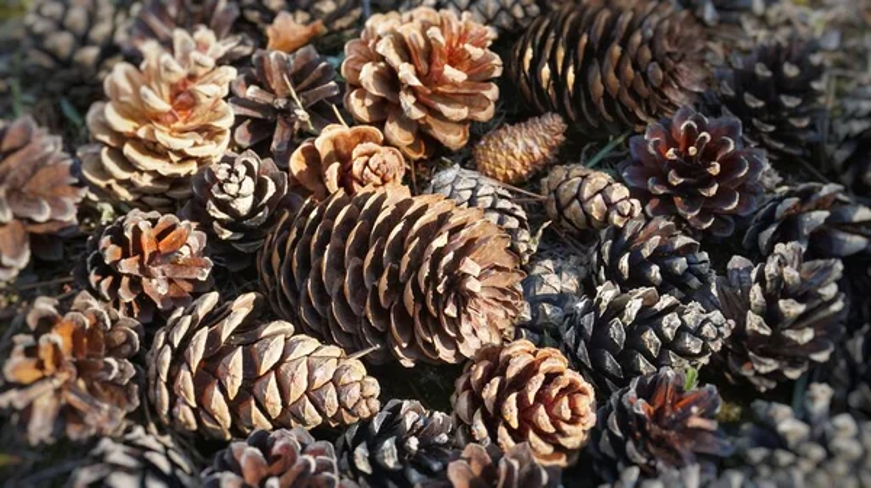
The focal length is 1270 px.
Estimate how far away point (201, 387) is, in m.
0.424
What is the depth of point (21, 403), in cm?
40.7
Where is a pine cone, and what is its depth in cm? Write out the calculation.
Position in the image: (394, 275)
Opposite edges: (260, 257), (518, 295)
Size in pixels = √((518 - 260)² + (295 - 257)²) = 261 px
True size ≈ 9.1 cm
Distance = focal length × true size / size in pixels = 1270 × 9.1 / 261 = 44.3 cm
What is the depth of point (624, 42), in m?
0.500
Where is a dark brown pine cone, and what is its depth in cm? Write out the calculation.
Position in the image: (780, 315)
Opposite edges: (741, 381), (810, 260)
Size in pixels = √((810 - 741)² + (381 - 260)²) = 139 px
True size ≈ 4.9 cm
Distance = focal length × true size / size in pixels = 1270 × 4.9 / 139 = 44.8 cm
